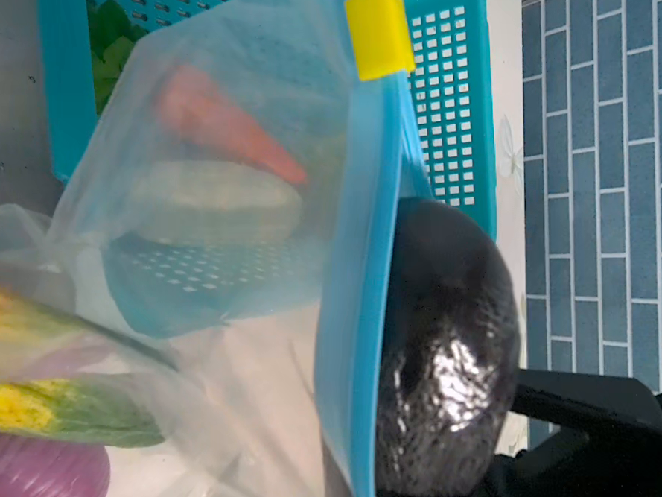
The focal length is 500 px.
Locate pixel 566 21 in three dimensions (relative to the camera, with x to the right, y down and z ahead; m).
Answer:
(0.377, -0.335, 0.763)

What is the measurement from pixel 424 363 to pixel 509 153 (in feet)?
2.220

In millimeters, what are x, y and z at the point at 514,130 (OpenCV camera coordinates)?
(276, -161, 720)

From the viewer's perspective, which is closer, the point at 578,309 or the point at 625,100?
the point at 625,100

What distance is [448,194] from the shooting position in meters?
0.454

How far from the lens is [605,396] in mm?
129

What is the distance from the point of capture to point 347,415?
0.266ft

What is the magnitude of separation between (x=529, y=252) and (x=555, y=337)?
0.134m

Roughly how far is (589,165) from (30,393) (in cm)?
77.1

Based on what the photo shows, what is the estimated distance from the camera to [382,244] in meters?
0.083

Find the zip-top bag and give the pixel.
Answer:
[237,56]

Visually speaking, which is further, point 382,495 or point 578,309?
point 578,309

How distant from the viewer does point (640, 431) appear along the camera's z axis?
0.123 metres

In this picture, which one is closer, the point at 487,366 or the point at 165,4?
the point at 487,366

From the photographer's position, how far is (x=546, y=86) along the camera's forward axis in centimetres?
78.9

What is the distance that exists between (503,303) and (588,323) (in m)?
0.757

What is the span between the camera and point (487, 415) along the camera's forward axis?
93 mm

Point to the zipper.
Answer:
[360,264]

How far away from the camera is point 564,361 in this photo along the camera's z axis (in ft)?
2.536
